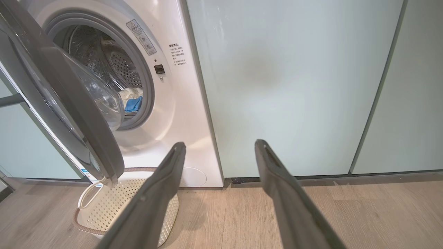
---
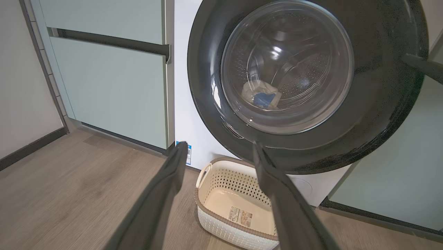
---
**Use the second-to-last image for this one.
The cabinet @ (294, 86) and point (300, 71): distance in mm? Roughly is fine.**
37

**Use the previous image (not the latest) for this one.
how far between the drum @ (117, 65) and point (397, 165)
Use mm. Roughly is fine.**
1132

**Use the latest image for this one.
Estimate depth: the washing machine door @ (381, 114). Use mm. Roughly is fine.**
360

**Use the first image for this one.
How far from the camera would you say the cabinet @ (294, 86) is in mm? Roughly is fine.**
396

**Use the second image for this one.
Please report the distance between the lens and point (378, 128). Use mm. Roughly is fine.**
371

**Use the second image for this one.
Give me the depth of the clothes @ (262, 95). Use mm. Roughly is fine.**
499

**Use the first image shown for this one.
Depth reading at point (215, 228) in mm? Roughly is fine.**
532

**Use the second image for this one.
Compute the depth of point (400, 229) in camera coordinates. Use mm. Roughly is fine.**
605

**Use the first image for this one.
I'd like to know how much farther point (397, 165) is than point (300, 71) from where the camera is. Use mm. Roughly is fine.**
123

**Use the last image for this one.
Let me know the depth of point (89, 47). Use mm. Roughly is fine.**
570

